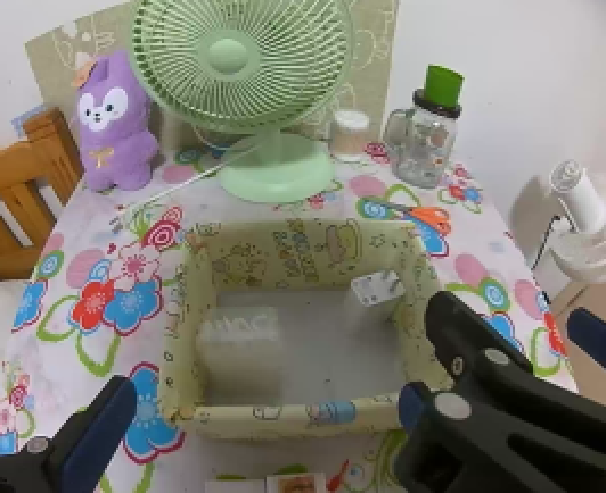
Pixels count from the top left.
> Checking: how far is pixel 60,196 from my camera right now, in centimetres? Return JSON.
{"result_cm": 48.0}
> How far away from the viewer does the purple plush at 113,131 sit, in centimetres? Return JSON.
{"result_cm": 37.1}
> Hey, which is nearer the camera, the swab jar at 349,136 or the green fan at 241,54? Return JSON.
{"result": "green fan"}
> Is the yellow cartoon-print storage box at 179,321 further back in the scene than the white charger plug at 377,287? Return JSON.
{"result": false}
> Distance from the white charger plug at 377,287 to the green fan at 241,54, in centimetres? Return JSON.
{"result_cm": 23.2}
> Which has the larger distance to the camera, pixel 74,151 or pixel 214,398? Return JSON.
{"result": "pixel 74,151"}
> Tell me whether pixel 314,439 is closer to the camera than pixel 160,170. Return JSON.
{"result": true}
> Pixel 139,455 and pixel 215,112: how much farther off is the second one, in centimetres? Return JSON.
{"result_cm": 8.9}
